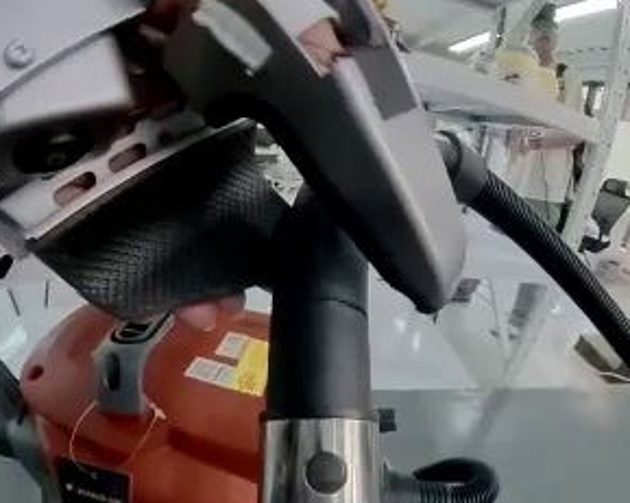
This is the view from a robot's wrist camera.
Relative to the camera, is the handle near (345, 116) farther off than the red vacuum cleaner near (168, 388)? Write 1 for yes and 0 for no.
0
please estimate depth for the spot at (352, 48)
Looks like 9.5 cm.
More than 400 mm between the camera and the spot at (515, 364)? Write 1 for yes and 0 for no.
1
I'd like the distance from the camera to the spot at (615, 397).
Its depth is about 80.6 cm.
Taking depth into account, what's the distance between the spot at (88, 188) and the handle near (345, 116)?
Around 9.1 cm.
